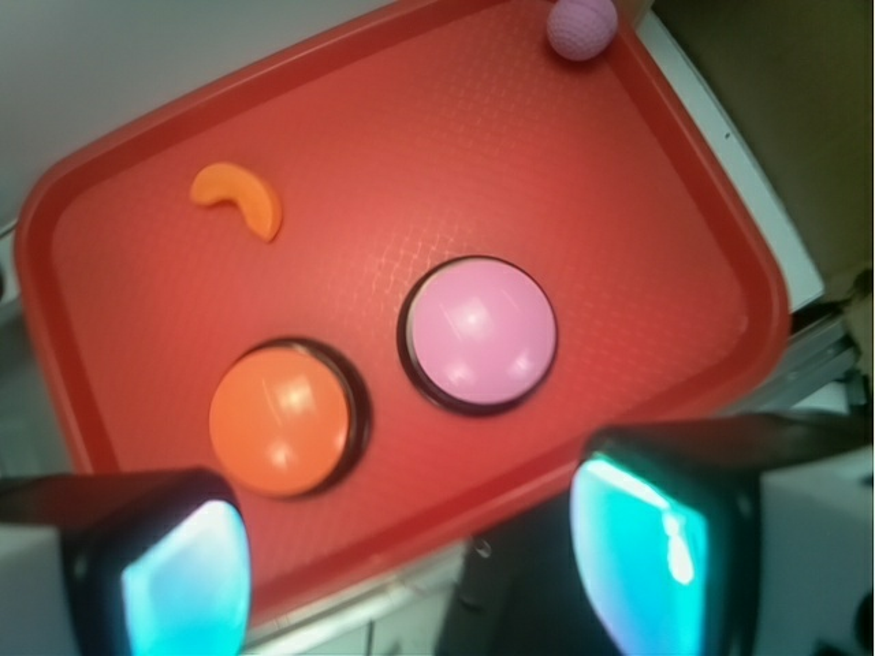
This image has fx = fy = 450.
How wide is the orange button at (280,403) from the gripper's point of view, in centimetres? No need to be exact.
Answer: 7 centimetres, roughly.
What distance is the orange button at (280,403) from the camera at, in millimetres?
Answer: Its depth is about 228 millimetres.
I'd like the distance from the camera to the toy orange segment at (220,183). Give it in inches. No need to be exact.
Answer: I'd say 10 inches.
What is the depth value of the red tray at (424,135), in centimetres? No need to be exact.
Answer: Estimated at 27 centimetres.
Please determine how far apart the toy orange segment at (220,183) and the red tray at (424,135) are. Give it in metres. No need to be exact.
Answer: That's roughly 0.13 metres.
